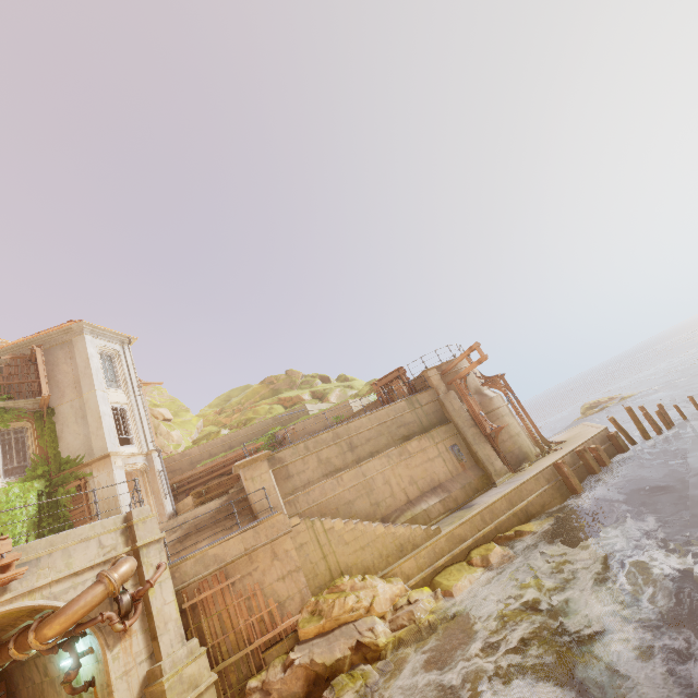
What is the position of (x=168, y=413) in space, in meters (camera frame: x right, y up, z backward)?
(-14.93, -5.37, -28.86)

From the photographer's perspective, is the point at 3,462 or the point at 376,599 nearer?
the point at 376,599

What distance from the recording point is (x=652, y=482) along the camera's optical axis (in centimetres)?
1543

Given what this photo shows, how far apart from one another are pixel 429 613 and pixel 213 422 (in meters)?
29.9

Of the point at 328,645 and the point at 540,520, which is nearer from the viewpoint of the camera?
the point at 328,645

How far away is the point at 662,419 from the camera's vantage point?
17.8 meters

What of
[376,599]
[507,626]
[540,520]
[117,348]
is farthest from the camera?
[117,348]

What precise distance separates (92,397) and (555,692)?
22.9 meters

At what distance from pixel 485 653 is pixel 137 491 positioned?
1091 centimetres

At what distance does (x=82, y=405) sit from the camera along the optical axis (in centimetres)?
1967

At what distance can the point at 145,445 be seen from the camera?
836 inches

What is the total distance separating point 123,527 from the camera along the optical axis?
1030 cm

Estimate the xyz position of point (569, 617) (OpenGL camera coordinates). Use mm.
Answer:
(5423, -6602, -8570)

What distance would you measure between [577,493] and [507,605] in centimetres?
770

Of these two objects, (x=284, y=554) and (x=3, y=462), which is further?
(x=3, y=462)

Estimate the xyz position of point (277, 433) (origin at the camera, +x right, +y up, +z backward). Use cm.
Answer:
(-492, -582, -2403)

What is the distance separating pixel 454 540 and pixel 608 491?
331 inches

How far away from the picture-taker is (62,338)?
2100 cm

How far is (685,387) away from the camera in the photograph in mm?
32812

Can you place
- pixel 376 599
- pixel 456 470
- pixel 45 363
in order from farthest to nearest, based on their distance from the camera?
pixel 45 363
pixel 456 470
pixel 376 599

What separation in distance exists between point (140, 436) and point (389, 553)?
16.6 meters

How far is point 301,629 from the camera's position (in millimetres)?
10750

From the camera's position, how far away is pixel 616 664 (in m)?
6.43
